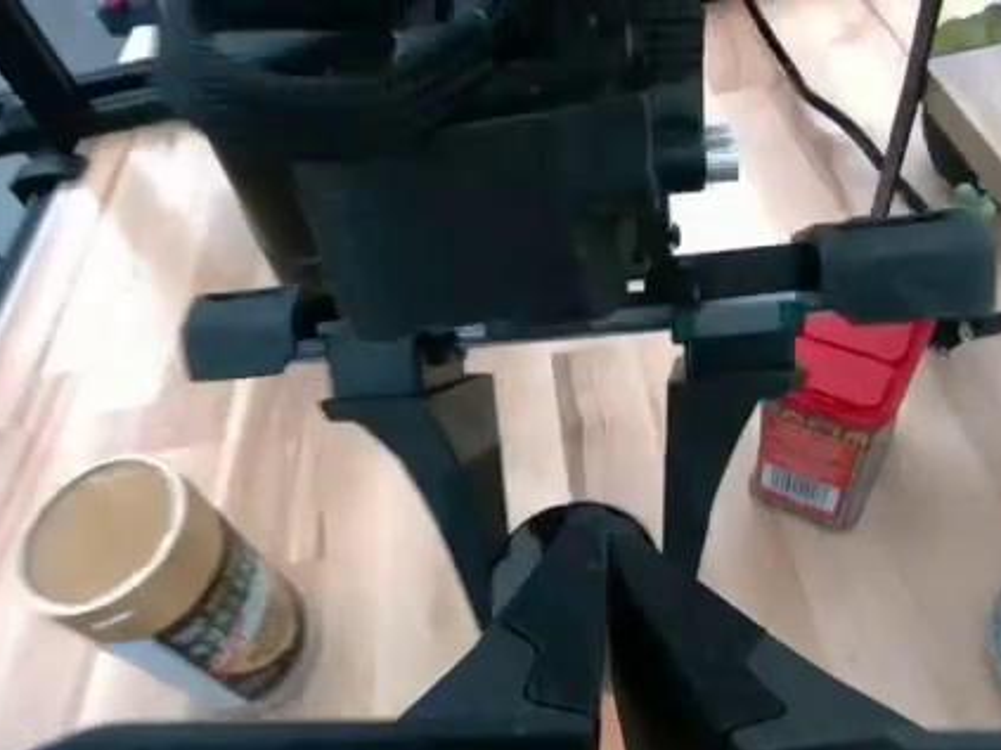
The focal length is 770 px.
- the tan-lidded jar maximum length: 10.5 cm
- width of the tan-lidded jar: 5.8 cm
- the tan-lidded jar camera distance: 22.9 cm
